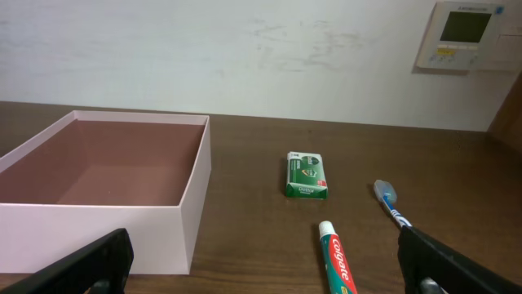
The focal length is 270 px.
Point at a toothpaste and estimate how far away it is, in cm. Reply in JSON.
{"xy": [336, 277], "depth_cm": 25.2}
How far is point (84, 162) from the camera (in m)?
0.396
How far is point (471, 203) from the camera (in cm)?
39.0
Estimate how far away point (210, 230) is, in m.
0.315
